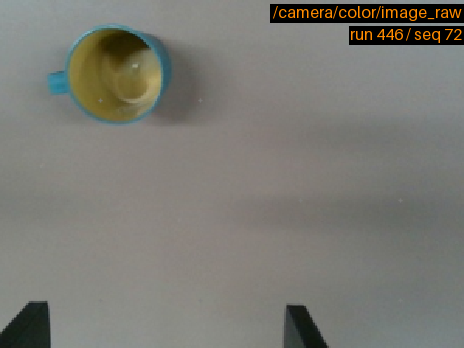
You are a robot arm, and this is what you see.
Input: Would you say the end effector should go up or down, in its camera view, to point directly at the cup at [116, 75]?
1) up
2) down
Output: 1
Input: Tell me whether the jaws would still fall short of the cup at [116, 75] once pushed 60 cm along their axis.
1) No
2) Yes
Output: 1
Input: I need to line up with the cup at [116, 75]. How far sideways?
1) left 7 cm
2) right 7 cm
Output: 1
